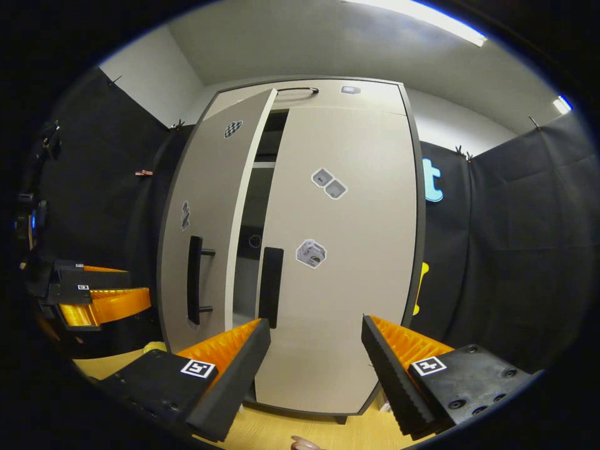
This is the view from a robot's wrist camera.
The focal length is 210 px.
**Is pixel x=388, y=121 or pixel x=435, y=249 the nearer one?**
Pixel x=388, y=121

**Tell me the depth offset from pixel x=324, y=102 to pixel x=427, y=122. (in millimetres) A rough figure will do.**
662 mm

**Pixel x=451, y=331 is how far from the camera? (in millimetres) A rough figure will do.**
714 mm

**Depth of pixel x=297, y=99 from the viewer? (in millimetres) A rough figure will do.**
408 mm

